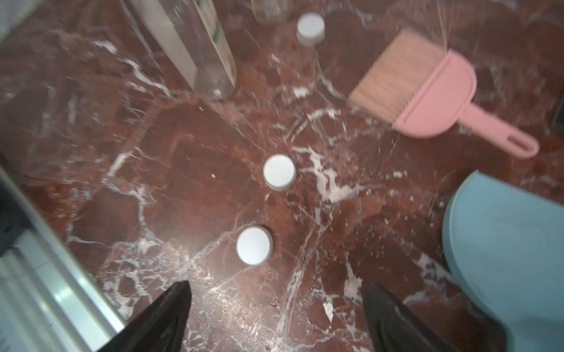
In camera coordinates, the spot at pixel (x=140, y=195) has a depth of 263 millimetres.
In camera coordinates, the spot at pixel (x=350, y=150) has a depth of 245 millimetres.
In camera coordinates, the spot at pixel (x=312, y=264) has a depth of 218 millimetres.
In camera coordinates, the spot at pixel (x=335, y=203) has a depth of 232 millimetres.
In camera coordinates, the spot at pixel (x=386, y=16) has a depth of 288 millimetres.
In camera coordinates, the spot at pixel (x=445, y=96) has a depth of 241 millimetres.
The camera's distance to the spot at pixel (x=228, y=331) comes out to 211 millimetres.
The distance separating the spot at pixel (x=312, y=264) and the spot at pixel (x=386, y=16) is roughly 337 millimetres.
